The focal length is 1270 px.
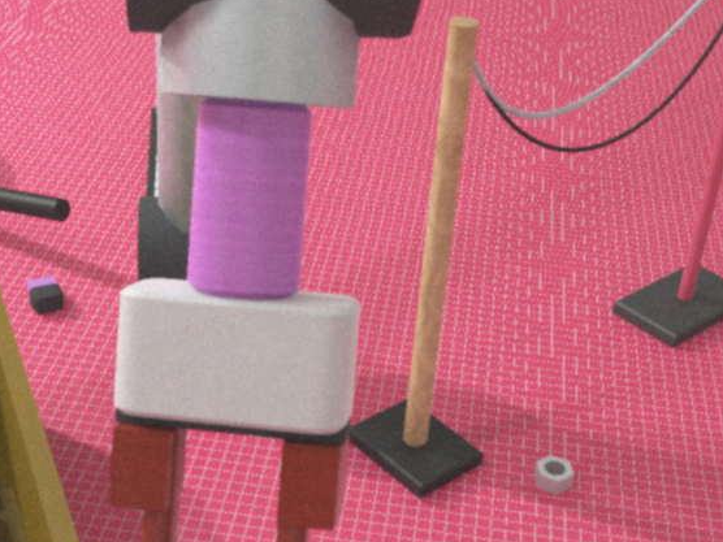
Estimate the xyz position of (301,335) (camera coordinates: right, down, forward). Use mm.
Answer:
(-21, 23, 449)

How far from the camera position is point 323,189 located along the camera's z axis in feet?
4.376

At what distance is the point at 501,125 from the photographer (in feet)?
4.908

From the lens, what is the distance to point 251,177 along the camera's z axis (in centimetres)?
44.7

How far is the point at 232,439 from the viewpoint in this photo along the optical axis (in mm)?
984

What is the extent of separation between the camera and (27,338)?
1076 mm

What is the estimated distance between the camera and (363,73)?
5.238ft

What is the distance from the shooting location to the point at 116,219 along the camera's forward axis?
1.253 metres

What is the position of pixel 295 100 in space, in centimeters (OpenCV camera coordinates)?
(-2.2, -5.8, 43.3)

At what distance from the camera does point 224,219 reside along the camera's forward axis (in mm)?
449

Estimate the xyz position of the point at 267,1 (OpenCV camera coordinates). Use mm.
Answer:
(-32, -90, 426)

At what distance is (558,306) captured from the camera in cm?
117.5
